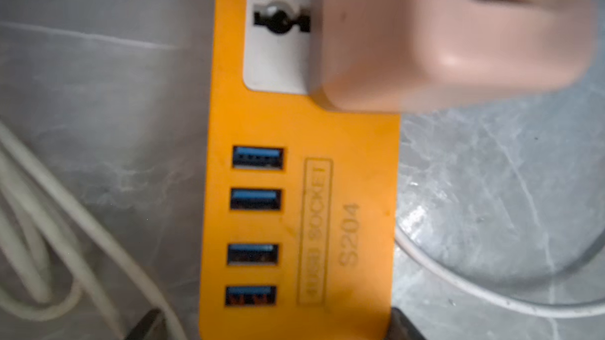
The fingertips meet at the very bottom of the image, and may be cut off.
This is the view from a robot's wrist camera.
How far does the orange power strip near (300, 237) sit to either side of the jaws, in metres? right 0.006
i need the depth for the orange power strip near (300, 237)
(in metres) Just the number. 0.084
